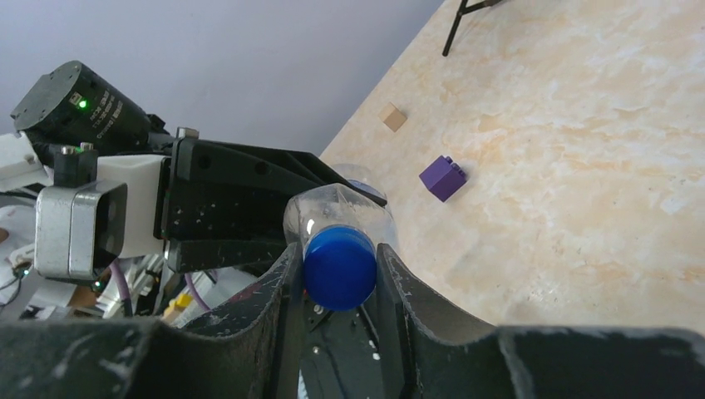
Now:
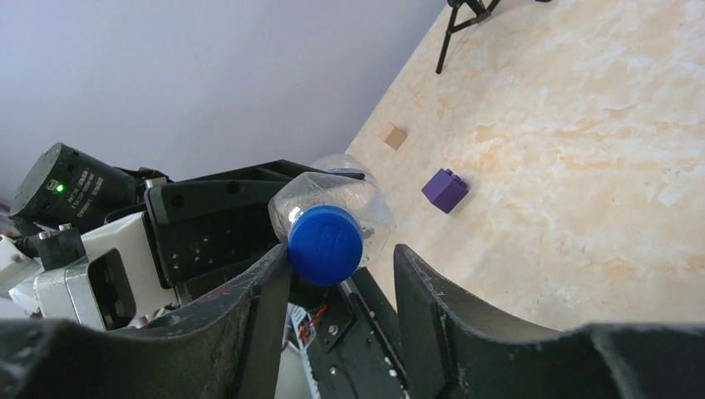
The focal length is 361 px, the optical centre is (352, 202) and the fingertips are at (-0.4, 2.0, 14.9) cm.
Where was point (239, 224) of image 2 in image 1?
[249, 201]
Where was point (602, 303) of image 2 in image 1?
[593, 306]
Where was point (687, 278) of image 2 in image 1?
[681, 288]
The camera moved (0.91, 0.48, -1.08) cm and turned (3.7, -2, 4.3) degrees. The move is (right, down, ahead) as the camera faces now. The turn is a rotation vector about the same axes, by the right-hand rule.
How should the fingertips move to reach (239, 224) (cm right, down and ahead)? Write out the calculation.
Match in image 1: (249, 201)
Lens distortion: too large to triangulate
Depth: about 23.9 cm
Right of the camera = (x - centre x) * depth / focal length = (239 - 352) * 23.9 / 361 = -7.5 cm
Down from the camera = (y - centre y) * depth / focal length = (224 - 202) * 23.9 / 361 = 1.5 cm
From the fingertips = (right, down, depth) - fingertips = (-7.5, 1.5, 23.9) - (-0.4, 2.0, 14.9) = (-7.1, -0.5, 9.0) cm
If I closed now, would that point be between the fingertips? no
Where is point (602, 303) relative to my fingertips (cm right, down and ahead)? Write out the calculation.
Match in image 1: (593, 306)
Lens distortion: small
Without the rotation = (593, 306) rotated by (-3.7, 2, -4.3) degrees = (625, 315)
Parallax in x = 625 - 602 = 23 px
Pixels from centre = 625 - 352 = 273 px
Depth = (focal length * move right - pixels from centre * move ahead) / parallax = (361 * 0.91 - 273 * (-1.08)) / 23 = (328.51 - (-294.84)) / 23 = 623.35 / 23 = 27.1 cm
Right of the camera: about 19.0 cm
Down from the camera: about 7.8 cm
From the fingertips = (right, down, depth) - fingertips = (19.0, 7.8, 27.1) - (-0.4, 2.0, 14.9) = (19.4, 5.8, 12.2) cm
If I closed now, would that point be between the fingertips? no
